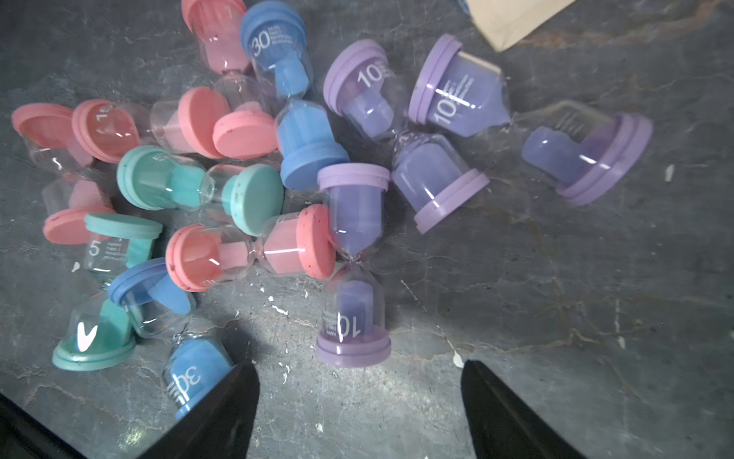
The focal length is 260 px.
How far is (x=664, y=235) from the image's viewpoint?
0.139 meters

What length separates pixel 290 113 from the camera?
161 mm

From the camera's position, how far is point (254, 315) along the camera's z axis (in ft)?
0.630

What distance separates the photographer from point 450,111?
13.7 cm

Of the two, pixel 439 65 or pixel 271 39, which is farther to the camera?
pixel 271 39

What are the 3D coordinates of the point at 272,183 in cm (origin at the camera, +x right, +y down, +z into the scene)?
(-5.9, -2.9, 17.3)

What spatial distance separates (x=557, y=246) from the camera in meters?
0.150

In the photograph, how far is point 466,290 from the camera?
6.29 inches

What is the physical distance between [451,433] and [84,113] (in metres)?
0.321

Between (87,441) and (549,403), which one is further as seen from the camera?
(87,441)

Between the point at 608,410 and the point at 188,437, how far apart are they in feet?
0.657

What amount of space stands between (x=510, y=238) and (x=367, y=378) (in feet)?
0.406

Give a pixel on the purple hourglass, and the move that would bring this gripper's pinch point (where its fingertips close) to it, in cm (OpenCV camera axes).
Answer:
(352, 310), offset (-0.5, -0.9, 4.4)

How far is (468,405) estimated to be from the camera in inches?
3.72

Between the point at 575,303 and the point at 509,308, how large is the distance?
0.114ft

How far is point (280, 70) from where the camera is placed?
6.49 inches

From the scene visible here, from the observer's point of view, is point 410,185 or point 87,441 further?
point 87,441

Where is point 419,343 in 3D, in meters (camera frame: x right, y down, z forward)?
(0.038, 0.068, 0.164)
